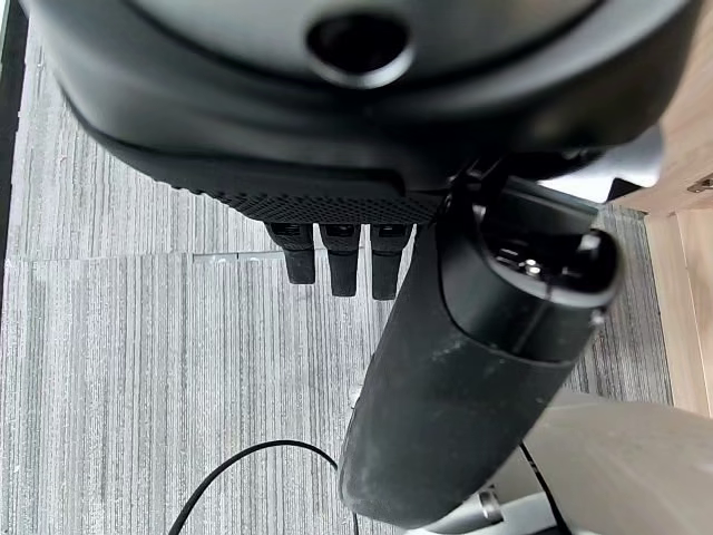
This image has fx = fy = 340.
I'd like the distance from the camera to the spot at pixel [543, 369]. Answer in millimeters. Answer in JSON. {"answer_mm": 66}
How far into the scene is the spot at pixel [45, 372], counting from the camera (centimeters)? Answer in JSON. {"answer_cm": 57.6}
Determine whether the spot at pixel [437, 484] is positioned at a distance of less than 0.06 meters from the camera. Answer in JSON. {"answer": false}
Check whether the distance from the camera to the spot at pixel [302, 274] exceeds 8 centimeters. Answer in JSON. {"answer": true}
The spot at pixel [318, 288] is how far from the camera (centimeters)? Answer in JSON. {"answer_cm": 59.3}
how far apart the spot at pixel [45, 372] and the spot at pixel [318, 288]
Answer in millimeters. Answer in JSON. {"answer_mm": 487}
